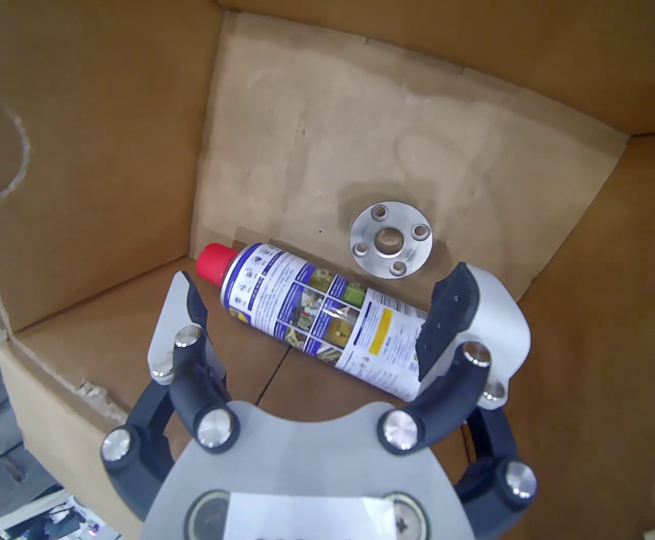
I'd like to know the width of the round metal flange.
Answer: 0.055 m
What depth does the camera see the spray can at?
Answer: 0.161 m
Where along the depth axis is the round metal flange, counting from the camera?
Answer: 0.171 m
